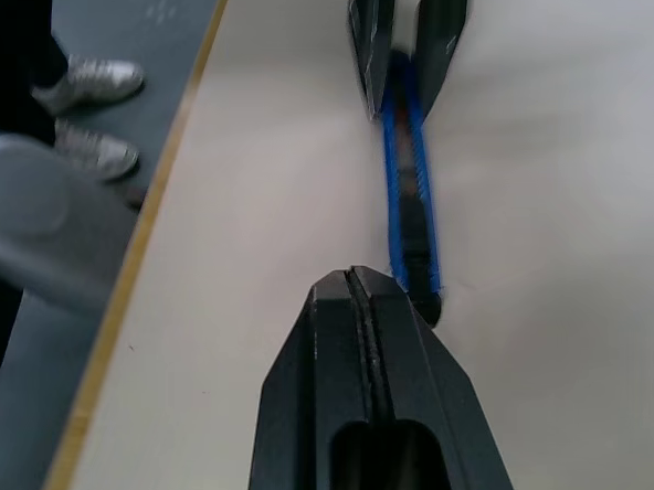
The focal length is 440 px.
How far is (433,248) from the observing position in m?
0.12

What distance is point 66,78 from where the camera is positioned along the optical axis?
34.39 inches

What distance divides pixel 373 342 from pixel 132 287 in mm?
92

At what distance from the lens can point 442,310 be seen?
0.13 meters

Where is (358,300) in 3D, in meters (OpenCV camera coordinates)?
(0.005, 0.010, 0.076)

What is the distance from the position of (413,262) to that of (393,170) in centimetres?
3.4

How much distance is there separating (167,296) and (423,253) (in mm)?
78

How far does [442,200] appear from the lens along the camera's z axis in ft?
0.48

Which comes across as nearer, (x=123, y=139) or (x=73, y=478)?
(x=73, y=478)

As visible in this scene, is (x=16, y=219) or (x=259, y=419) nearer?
(x=259, y=419)

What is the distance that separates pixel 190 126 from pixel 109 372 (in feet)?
0.30

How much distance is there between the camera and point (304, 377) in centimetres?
6.4

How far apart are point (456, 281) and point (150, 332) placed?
0.09 m

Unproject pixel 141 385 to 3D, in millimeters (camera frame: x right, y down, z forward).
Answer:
(-52, 39, 120)

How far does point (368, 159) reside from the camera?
14.9 centimetres

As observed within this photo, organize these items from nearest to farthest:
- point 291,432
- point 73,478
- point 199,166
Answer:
point 291,432 → point 73,478 → point 199,166

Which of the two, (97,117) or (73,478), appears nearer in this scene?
(73,478)

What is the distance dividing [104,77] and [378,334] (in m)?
1.01

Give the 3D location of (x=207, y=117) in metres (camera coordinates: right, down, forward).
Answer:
(-0.045, -0.048, 0.164)

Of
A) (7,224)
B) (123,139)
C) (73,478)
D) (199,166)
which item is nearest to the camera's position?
(73,478)

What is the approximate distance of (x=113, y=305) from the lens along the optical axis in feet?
0.42

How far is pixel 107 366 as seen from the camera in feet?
0.40

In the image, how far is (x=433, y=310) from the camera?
11.7 centimetres
